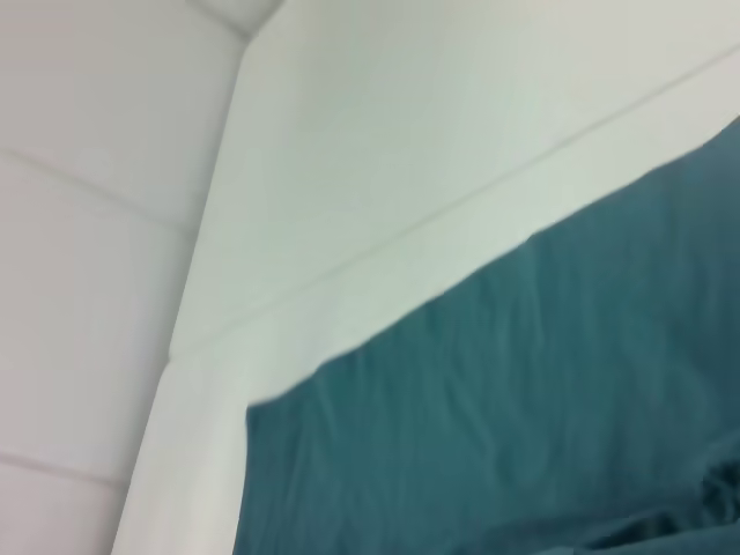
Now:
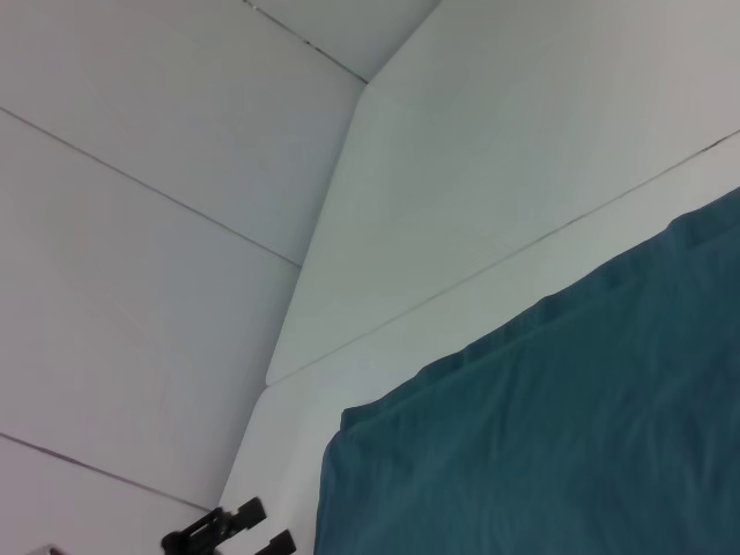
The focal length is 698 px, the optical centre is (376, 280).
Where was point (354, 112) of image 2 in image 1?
[238, 70]
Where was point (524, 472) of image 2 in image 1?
[417, 434]
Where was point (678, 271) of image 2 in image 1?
[538, 258]
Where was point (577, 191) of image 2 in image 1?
[455, 177]
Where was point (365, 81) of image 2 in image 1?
[249, 35]
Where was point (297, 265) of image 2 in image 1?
[192, 230]
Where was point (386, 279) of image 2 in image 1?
[284, 250]
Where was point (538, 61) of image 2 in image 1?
[417, 41]
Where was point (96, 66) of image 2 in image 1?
out of view
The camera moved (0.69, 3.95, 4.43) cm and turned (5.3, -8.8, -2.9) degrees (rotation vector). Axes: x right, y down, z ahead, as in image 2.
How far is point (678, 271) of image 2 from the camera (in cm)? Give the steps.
In image 1: (538, 258)
Lens distortion: small
With the camera's turn undone = (538, 258) rotated by (-5.3, 8.8, 2.9) degrees = (656, 335)
Disparity in y = 335 − 271 = 64 px
Pixels from centre = 335 − 280 = 55 px
Depth = (focal length × move down − pixels from centre × move ahead) ÷ disparity = (698 × 3.95 − 55 × 4.43) ÷ 64 = (2757.1 − 243.65) ÷ 64 = 2513.45 ÷ 64 = 39.3 cm
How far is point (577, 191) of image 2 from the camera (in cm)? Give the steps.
In image 1: (455, 177)
Lens distortion: small
With the camera's turn undone = (455, 177) rotated by (-5.3, 8.8, 2.9) degrees = (569, 247)
Disparity in y = 247 − 191 = 56 px
Pixels from centre = 247 − 280 = -33 px
Depth = (focal length × move down − pixels from centre × move ahead) ÷ disparity = (698 × 3.95 − (-33) × 4.43) ÷ 56 = (2757.1 − (-146.19)) ÷ 56 = 2903.29 ÷ 56 = 51.8 cm
